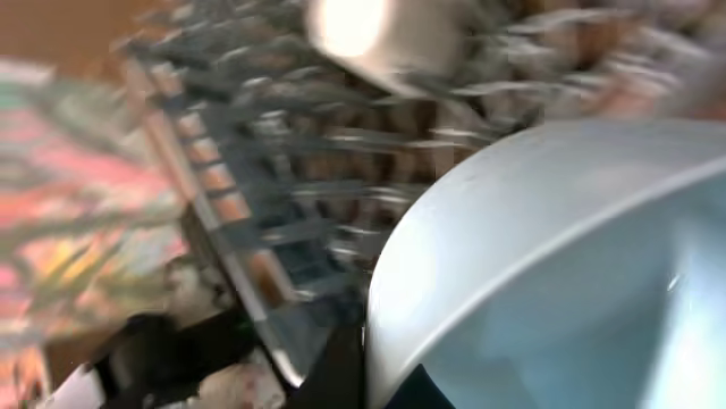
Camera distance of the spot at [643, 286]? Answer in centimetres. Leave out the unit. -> 12.7
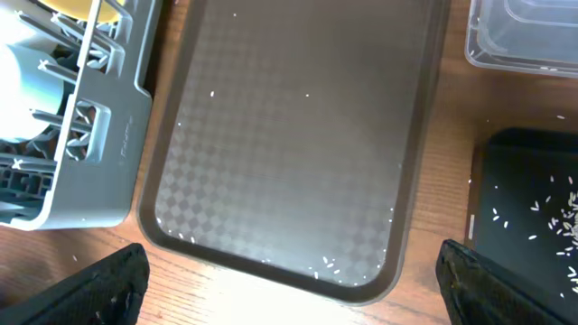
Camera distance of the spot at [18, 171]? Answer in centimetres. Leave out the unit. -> 35.3
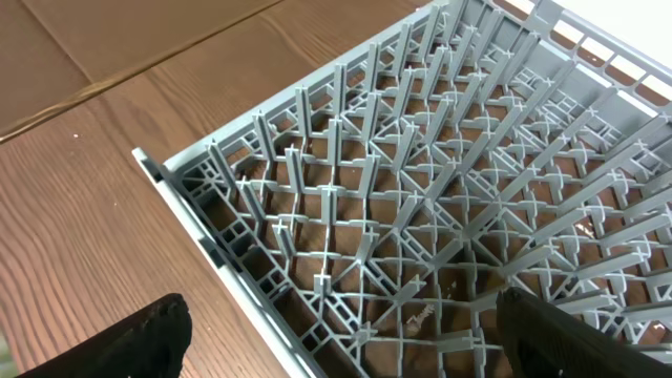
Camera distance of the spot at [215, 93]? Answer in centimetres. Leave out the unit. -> 46.2
